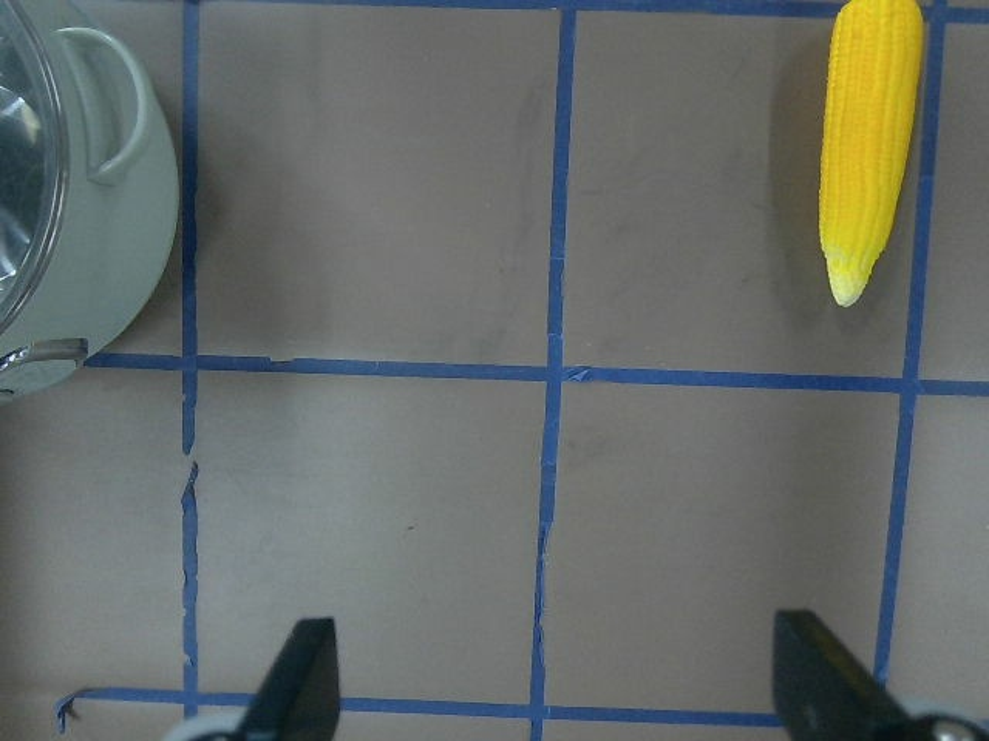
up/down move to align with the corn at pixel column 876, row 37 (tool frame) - 22.5 cm up.
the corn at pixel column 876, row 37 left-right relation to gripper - Right.
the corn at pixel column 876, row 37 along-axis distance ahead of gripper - 28.2 cm.
